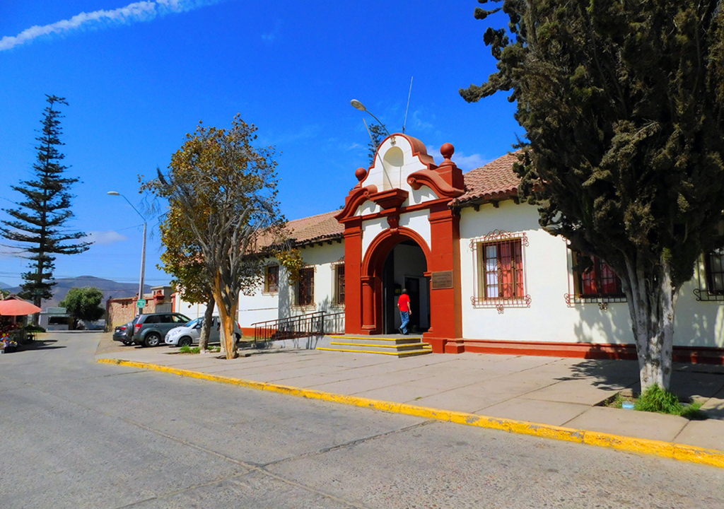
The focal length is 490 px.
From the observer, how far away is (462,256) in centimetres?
1427

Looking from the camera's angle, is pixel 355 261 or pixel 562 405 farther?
pixel 355 261

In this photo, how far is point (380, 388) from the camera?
870 centimetres

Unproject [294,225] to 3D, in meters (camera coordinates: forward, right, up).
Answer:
(26.20, -3.62, 1.54)

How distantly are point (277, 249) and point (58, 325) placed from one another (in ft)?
134

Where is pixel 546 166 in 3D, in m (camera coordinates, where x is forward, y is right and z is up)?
(6.90, 2.60, 1.24)

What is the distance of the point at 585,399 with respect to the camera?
23.7 feet

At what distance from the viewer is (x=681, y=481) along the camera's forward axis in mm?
4242

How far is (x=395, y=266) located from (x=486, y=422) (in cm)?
1135

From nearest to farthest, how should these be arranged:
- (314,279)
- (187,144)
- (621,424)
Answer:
1. (621,424)
2. (187,144)
3. (314,279)

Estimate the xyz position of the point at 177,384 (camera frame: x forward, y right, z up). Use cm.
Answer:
(1034, -390, -274)

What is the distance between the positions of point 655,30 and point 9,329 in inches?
1019

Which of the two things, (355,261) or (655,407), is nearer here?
(655,407)

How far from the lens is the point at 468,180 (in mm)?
16328

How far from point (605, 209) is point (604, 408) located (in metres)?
2.67

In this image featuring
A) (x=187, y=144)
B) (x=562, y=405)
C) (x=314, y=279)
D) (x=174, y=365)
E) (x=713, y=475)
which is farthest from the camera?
(x=314, y=279)

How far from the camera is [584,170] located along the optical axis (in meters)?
6.48

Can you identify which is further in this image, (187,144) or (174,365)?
(187,144)

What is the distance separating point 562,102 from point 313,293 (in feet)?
48.3

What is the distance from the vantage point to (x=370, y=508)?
367 centimetres

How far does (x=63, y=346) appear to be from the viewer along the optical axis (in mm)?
23203

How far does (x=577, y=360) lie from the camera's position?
11.4 meters

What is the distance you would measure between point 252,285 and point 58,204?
32.4 meters
